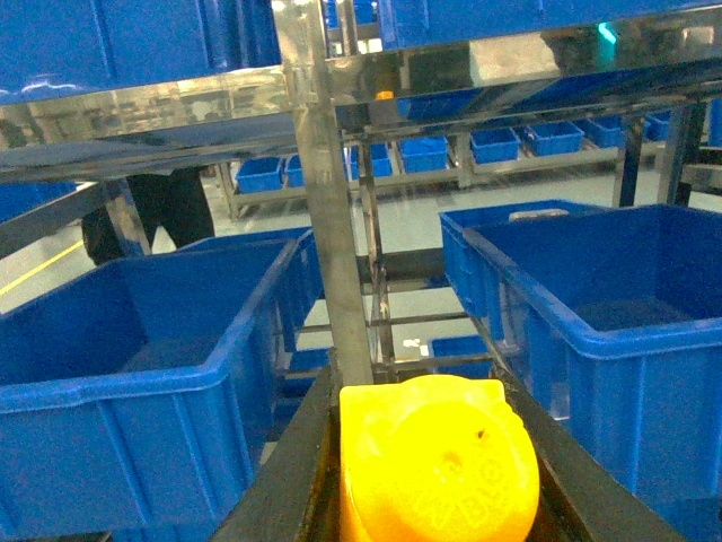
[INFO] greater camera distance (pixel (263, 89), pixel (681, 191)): pixel (681, 191)
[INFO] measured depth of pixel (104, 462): 40.3 cm
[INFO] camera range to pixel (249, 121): 43.0 cm
